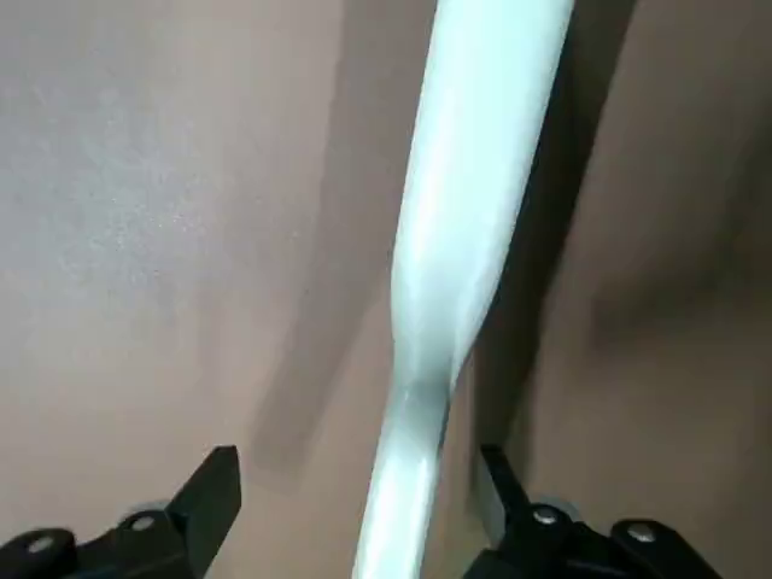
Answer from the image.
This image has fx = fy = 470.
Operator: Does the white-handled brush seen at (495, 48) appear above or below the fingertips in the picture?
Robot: above
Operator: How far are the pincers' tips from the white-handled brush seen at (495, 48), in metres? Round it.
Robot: 0.13
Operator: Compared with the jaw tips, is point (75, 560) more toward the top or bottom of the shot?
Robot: bottom
